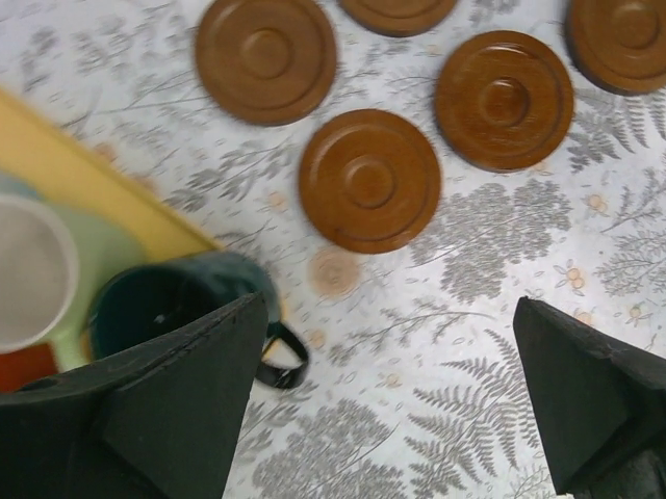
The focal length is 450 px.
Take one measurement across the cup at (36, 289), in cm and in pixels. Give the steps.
Real span: about 7.7 cm
Endpoints: (24, 347), (55, 204)
Span in pixels = sqrt((55 - 24)^2 + (347 - 204)^2) = 146 px
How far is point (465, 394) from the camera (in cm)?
34.5
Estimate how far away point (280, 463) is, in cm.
33.8
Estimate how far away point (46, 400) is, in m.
0.060
